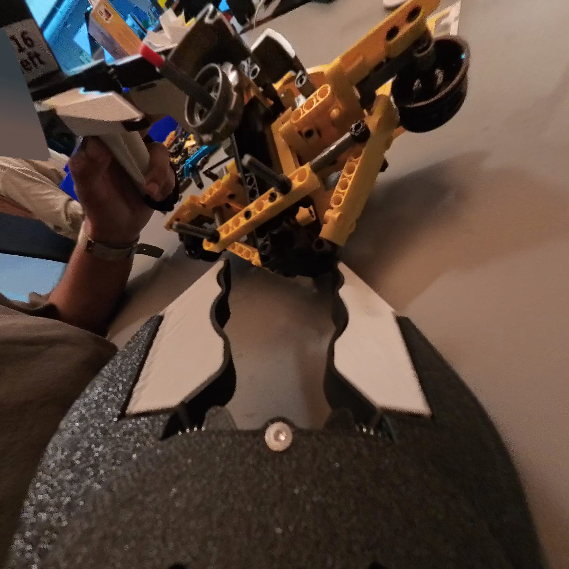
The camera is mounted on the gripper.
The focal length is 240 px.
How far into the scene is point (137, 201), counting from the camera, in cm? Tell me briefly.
From the lens, point (137, 201) is about 26.3 cm away.

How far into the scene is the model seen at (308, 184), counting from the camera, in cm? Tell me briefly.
From the lens, the model seen at (308, 184) is about 10.6 cm away.

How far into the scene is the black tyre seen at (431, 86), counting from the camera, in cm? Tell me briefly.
From the lens, the black tyre seen at (431, 86) is about 10.7 cm away.

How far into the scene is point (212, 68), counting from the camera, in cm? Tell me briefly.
From the lens, point (212, 68) is about 11.0 cm away.

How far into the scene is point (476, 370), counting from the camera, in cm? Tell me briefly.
From the lens, point (476, 370) is about 10.6 cm away.

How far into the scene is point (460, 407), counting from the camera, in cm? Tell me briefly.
From the lens, point (460, 407) is about 6.2 cm away.

